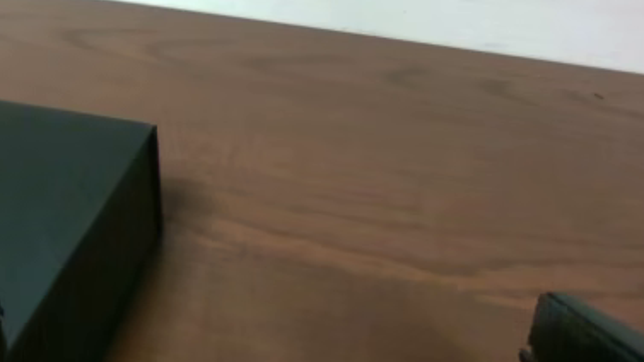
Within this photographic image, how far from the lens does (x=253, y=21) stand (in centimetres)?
59.9

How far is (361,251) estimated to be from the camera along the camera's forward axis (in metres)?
0.349

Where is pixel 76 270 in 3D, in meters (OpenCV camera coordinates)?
(-0.100, 0.036, 0.218)

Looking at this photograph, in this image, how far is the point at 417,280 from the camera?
337mm

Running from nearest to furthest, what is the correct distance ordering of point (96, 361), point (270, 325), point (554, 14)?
point (96, 361) → point (270, 325) → point (554, 14)

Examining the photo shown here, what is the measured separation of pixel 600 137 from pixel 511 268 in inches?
7.82

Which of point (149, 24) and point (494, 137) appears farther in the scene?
point (149, 24)

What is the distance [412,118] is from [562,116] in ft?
0.450

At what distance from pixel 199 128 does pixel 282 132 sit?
0.217 ft

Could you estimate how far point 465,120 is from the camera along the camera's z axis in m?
0.483

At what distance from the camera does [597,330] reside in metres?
0.086

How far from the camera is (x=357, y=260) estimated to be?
34.4 cm

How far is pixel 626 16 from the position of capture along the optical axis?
54.0 centimetres

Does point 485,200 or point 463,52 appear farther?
point 463,52

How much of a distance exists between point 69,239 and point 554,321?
186 millimetres

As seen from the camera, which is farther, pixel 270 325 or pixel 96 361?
pixel 270 325

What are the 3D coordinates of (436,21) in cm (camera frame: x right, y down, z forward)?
(11.4, -16.2, 56.3)

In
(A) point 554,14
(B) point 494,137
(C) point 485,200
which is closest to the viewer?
(C) point 485,200

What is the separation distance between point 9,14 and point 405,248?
489 millimetres

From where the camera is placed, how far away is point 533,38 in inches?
22.14

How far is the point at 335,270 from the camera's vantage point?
334mm

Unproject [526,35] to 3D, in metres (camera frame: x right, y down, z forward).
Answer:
(0.201, -0.145, 0.562)

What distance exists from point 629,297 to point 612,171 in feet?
0.433
